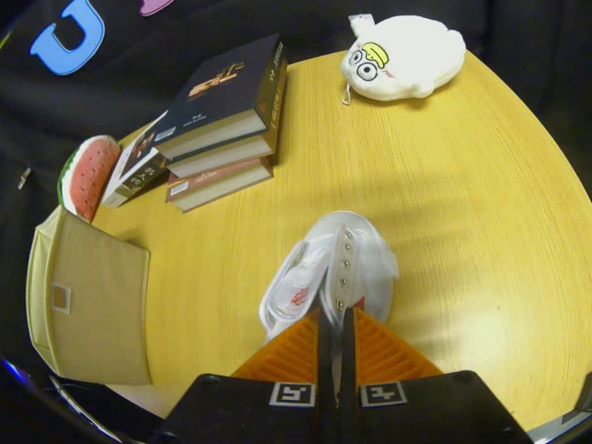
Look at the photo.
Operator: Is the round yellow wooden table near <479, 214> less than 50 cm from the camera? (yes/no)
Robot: yes
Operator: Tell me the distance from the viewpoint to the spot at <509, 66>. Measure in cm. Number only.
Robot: 47.6
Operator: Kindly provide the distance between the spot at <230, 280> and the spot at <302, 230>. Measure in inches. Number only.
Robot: 4.5
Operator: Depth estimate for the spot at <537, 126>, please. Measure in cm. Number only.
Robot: 22.0
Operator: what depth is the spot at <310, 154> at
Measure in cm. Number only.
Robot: 35.6
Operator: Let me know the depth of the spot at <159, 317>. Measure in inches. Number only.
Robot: 13.2
